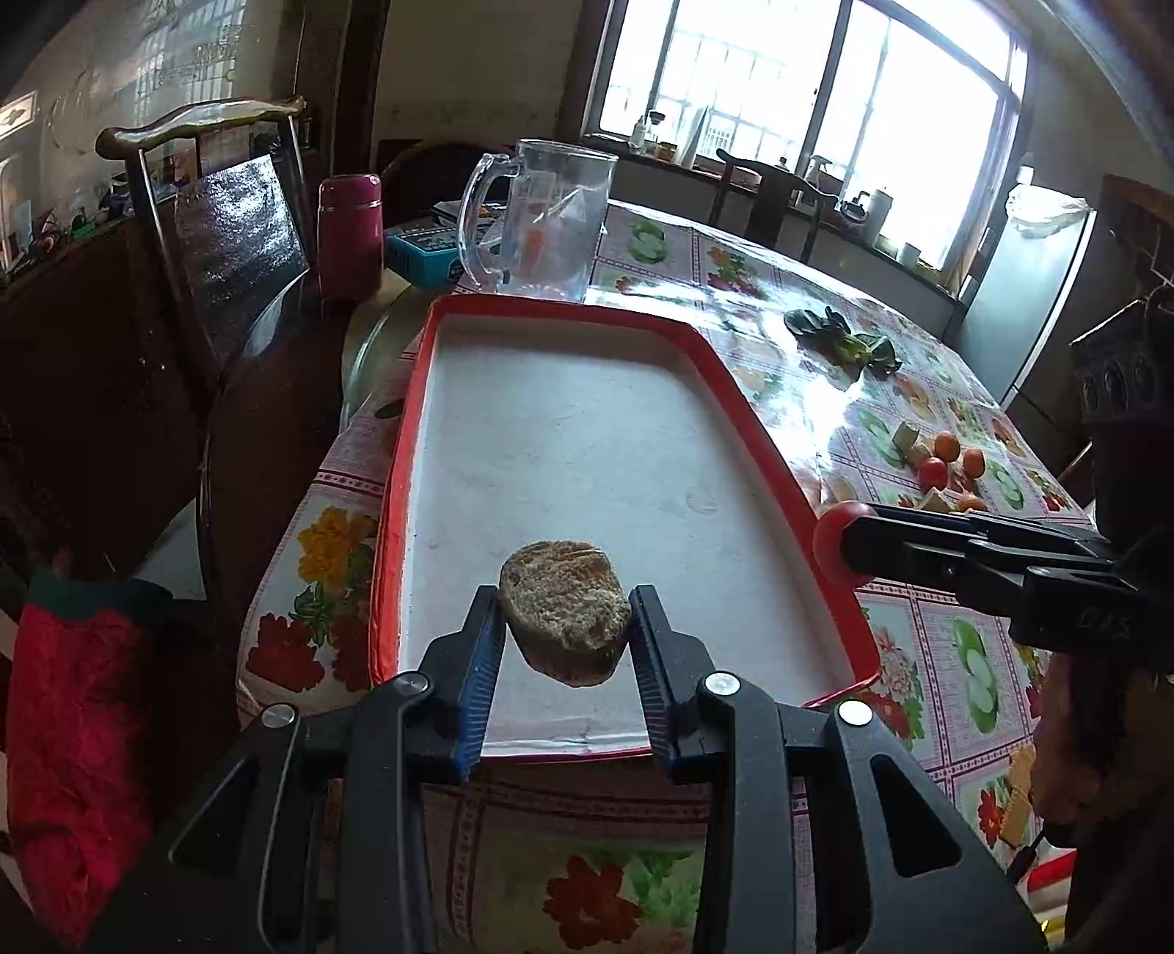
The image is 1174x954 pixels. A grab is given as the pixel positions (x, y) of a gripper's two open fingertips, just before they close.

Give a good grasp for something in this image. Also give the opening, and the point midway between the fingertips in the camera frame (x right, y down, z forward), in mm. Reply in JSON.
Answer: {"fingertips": [[555, 733], [560, 800]], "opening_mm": 25, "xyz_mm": [-2, 98, 134]}

